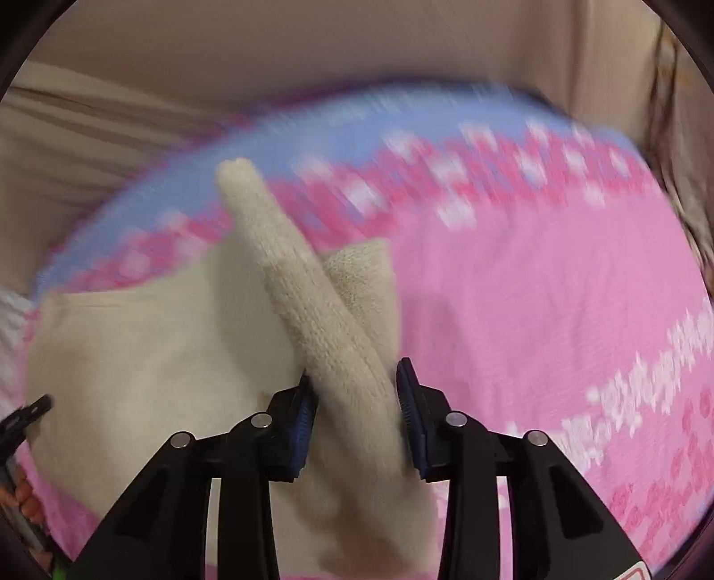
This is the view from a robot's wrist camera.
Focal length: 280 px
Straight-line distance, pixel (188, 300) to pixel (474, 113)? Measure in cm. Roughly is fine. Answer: 39 centimetres
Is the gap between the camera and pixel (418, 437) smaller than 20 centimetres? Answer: yes
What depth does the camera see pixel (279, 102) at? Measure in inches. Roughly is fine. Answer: 14 inches
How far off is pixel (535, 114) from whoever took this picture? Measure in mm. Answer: 263 millimetres
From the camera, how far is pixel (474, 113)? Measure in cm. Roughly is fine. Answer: 27 centimetres
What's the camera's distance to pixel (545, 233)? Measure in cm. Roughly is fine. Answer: 20 centimetres
